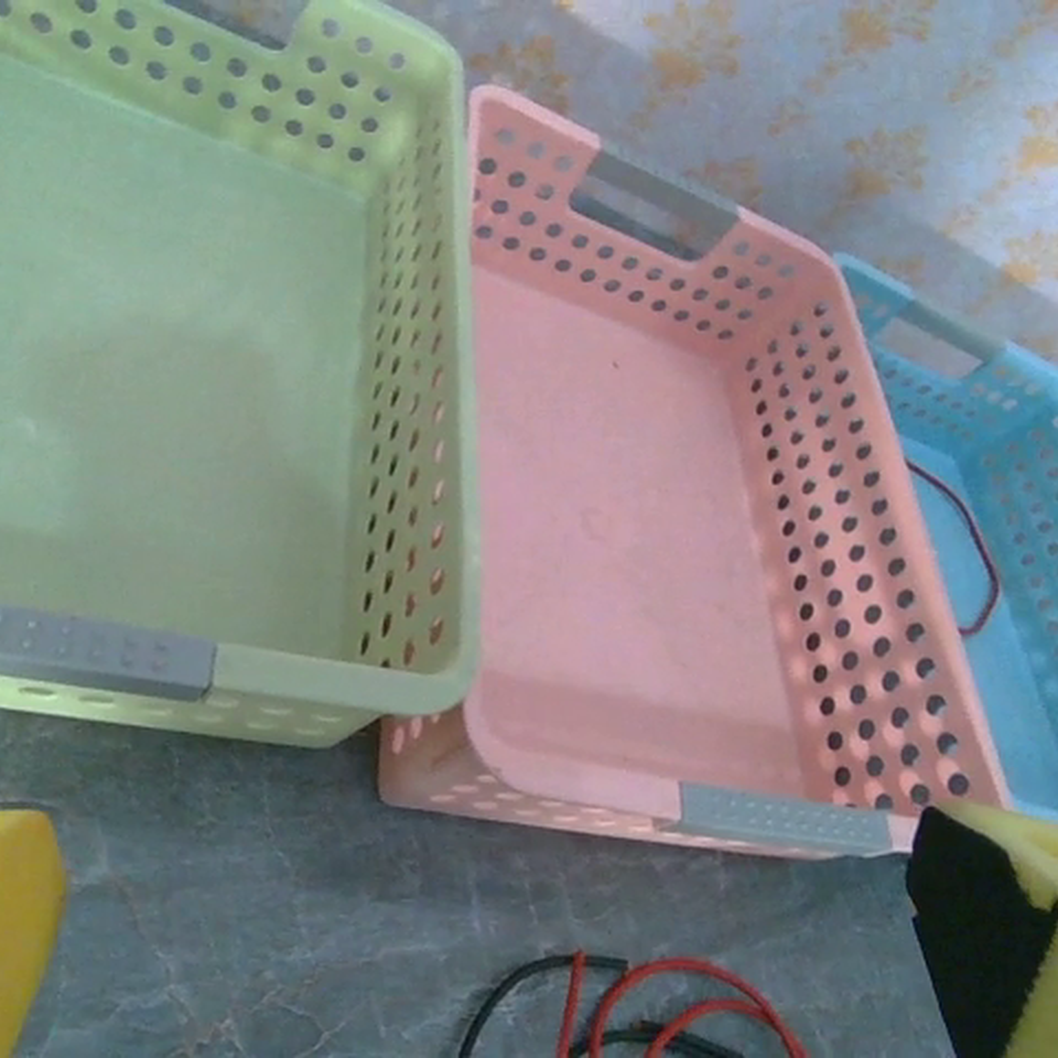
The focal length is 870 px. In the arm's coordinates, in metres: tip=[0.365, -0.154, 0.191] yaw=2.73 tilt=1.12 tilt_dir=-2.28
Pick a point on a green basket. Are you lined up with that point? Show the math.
Green basket: at (124, 274)
Where the gripper would land if lowered vertically: (139, 994)
Error right in the picture ~ -0.055 m
Error up in the picture ~ 0.237 m
Picture right, in the arm's axes = (cos(yaw), sin(yaw)) = (cos(2.73), sin(2.73)) = (-0.916, 0.400)
Picture up, in the arm's axes = (-sin(yaw), cos(yaw)) = (-0.400, -0.916)
Move = error right * picture right + error up * picture up = -0.055 * (-0.916, 0.400) + 0.237 * (-0.400, -0.916) = (-0.044, -0.239) m
Target = tip + move = (0.365, -0.154) + (-0.044, -0.239) = (0.321, -0.393) m
Length of the move = sqrt((-0.044)**2 + (-0.239)**2) = 0.243 m
Lined up (within 0.02 m)? 0.243 >= 0.02, so no
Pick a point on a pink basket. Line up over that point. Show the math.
Pink basket: at (724, 666)
Where the gripper would land if lowered vertically: (139, 994)
Error right in the picture ~ 0.217 m
Error up in the picture ~ 0.134 m
Picture right, in the arm's axes = (cos(yaw), sin(yaw)) = (cos(2.73), sin(2.73)) = (-0.916, 0.400)
Picture up, in the arm's axes = (-sin(yaw), cos(yaw)) = (-0.400, -0.916)
Move = error right * picture right + error up * picture up = 0.217 * (-0.916, 0.400) + 0.134 * (-0.400, -0.916) = (-0.252, -0.036) m
Target = tip + move = (0.365, -0.154) + (-0.252, -0.036) = (0.113, -0.190) m
Length of the move = sqrt((-0.252)**2 + (-0.036)**2) = 0.255 m
Already lined up (within 0.02 m)? 0.255 >= 0.02, so no
